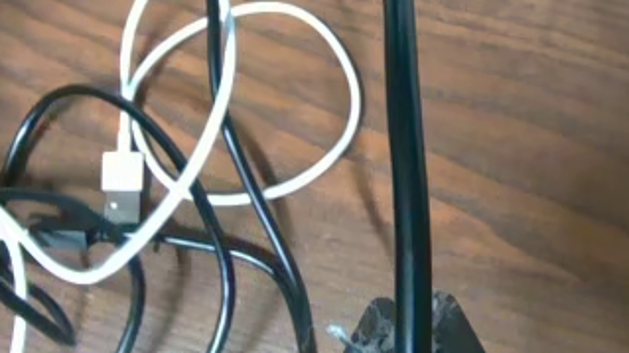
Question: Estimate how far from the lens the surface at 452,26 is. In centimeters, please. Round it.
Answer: Roughly 24 cm.

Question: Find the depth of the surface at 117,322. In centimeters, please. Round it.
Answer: The surface at 117,322 sits about 23 cm away.

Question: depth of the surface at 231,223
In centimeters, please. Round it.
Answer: That's 24 cm.

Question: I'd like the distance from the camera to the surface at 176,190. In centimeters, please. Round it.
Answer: The surface at 176,190 sits about 22 cm away.

